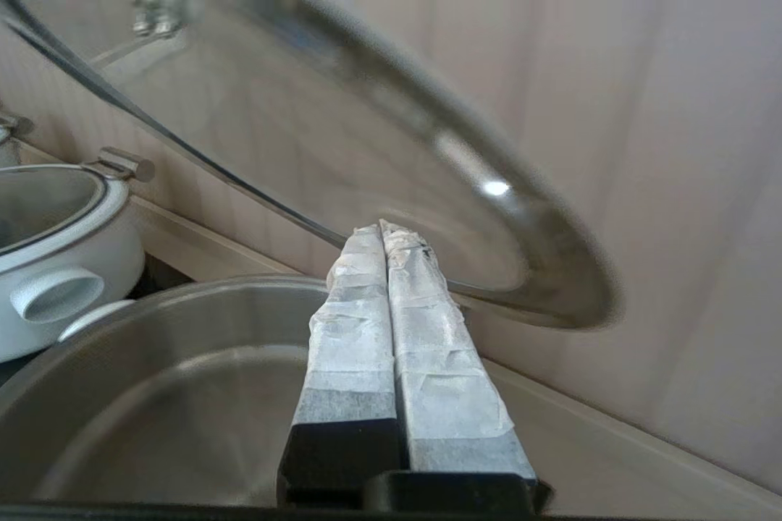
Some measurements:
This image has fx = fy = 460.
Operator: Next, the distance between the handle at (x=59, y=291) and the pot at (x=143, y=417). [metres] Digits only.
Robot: 0.188
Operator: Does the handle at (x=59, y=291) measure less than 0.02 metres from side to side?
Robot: no
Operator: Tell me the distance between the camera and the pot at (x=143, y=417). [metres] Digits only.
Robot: 0.363
